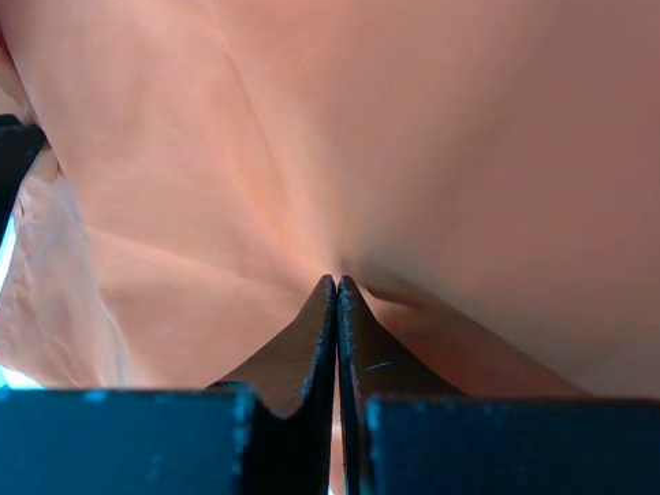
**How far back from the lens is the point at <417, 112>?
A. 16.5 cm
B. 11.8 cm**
B.

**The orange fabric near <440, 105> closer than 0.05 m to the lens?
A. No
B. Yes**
A.

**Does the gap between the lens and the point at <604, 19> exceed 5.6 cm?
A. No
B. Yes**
B.

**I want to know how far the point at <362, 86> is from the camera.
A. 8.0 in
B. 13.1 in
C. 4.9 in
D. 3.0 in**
C.

